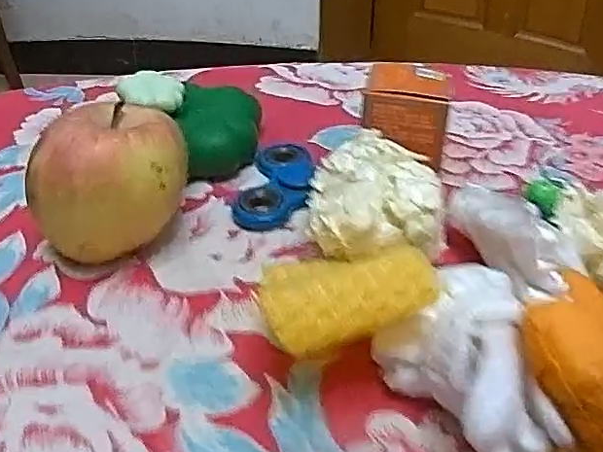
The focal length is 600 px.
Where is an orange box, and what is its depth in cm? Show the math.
Position in the image: (405, 96)
Edges: (362, 106), (447, 120)
Size in the image = √((447 − 362)² + (120 − 106)²) = 86 px
Physical size ≈ 4.2 cm
Distance = focal length × physical size / size in the image = 600 × 4.2 / 86 = 29.3 cm
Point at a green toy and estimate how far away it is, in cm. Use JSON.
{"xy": [221, 118], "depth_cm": 31.1}
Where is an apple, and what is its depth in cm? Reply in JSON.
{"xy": [108, 166], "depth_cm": 22.2}
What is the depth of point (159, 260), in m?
0.263
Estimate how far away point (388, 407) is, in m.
0.207
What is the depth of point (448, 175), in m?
0.315
